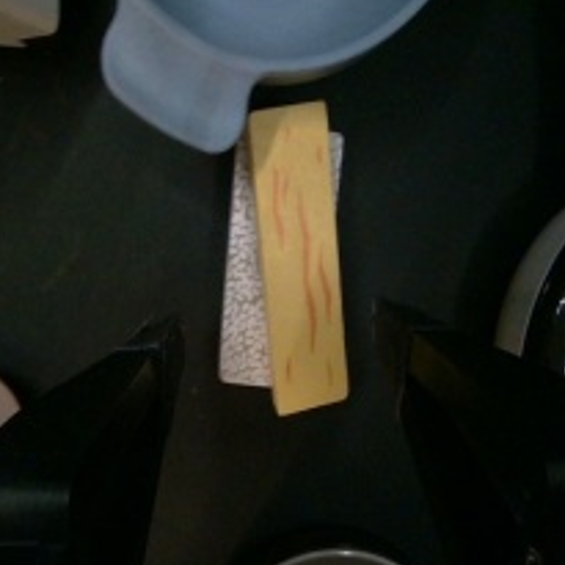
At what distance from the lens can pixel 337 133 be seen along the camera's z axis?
182mm

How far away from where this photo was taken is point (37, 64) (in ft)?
0.55

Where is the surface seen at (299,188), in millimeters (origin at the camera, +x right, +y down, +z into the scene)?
(6, -27, 166)

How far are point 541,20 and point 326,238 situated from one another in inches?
4.76

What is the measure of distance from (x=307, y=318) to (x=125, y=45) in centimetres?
9.6

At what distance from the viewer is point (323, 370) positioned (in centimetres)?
17.2

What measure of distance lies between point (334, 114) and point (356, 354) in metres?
0.08

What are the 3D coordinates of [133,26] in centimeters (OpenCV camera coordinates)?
(-4.7, -6.0, 13.1)

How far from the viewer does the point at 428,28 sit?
0.19m

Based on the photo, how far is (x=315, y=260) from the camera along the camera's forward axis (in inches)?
6.63

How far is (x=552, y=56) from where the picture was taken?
19.2cm

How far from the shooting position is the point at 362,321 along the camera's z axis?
0.628ft

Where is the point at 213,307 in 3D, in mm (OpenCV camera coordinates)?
(-29, 8, 181)

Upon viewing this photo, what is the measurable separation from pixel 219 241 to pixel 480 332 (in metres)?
0.12

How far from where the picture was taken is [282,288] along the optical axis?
0.551 ft

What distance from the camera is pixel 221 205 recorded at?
17.8 centimetres
